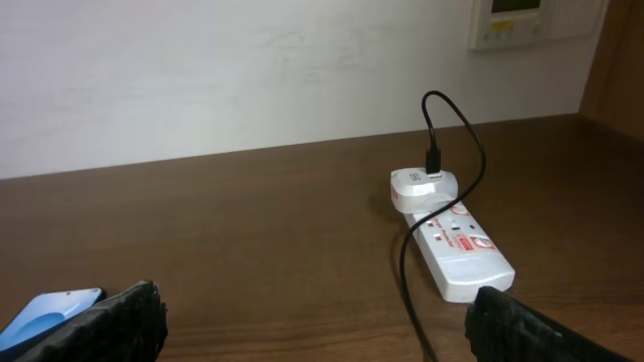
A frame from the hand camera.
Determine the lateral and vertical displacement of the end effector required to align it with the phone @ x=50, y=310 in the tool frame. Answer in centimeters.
left by 25.9 / down by 17.3
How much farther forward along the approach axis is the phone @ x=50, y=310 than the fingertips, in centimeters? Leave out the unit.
15.8
